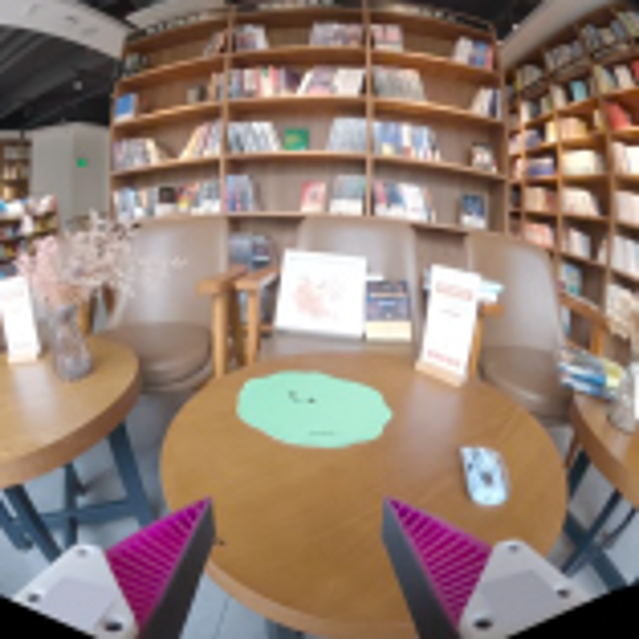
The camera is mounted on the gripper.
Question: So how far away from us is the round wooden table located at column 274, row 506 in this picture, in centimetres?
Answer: around 35 centimetres

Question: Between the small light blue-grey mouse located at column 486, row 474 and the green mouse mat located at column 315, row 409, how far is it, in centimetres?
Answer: around 28 centimetres

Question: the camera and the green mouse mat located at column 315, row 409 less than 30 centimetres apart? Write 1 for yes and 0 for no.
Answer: 0

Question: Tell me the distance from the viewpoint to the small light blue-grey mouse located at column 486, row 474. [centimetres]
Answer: around 38 centimetres

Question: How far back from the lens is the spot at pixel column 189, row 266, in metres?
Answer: around 1.34 metres

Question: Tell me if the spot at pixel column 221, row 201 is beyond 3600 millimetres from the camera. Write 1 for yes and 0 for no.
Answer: 0

